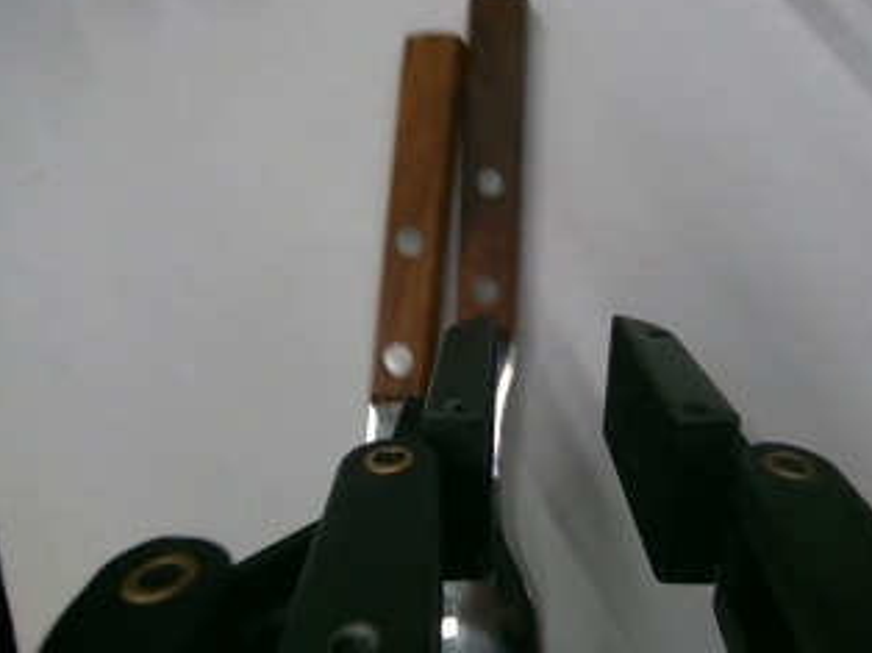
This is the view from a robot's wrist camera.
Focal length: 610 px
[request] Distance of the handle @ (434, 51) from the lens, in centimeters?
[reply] 15.1
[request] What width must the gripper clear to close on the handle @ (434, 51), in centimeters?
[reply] 1.3
